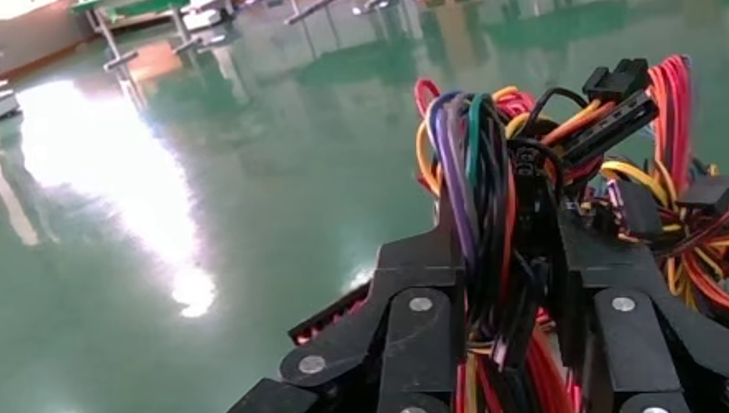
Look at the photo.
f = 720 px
Depth of pixel (206, 400) from the viewer?
[A] 0.66 meters [B] 1.19 meters [C] 2.14 meters [D] 0.36 meters
C

how far away is pixel (218, 170) from pixel (206, 400)
[A] 3.59 meters [B] 2.00 meters [C] 6.46 meters
B

Along the viewing direction, how far away is pixel (15, 213)?
[A] 0.93 meters [B] 1.99 meters [C] 4.24 meters [D] 9.03 meters
C

Estimate, in the real 3D scene, the distance from pixel (634, 32) to pixel (127, 201).
[A] 10.77 meters [B] 3.06 meters [C] 5.74 meters [D] 20.19 meters
B

depth from camera for pixel (218, 170)
[A] 8.33 meters [B] 36.84 meters [C] 17.52 meters [D] 3.96 meters
D

Pixel (634, 32) is how far from the camera?
[A] 18.18 meters [B] 8.75 meters [C] 4.21 meters
C

